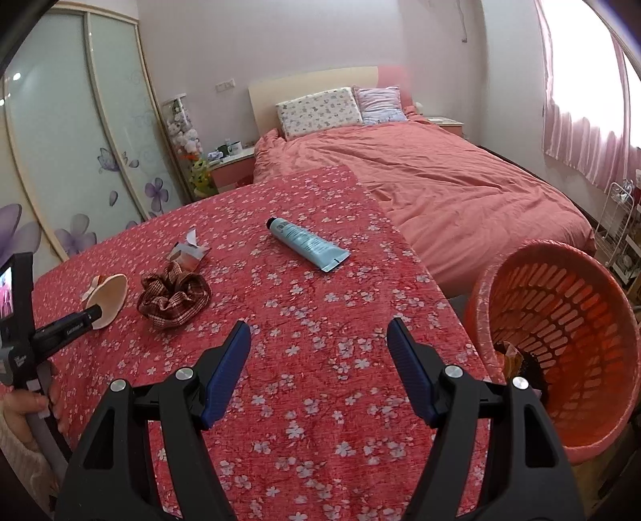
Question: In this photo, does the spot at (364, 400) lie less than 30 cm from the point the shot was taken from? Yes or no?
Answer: Yes

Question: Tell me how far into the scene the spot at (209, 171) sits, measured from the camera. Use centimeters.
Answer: 189.5 cm

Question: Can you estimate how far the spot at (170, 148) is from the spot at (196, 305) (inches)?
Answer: 91.3 in

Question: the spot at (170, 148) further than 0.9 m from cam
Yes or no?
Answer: Yes

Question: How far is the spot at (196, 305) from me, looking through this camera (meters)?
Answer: 0.228 m

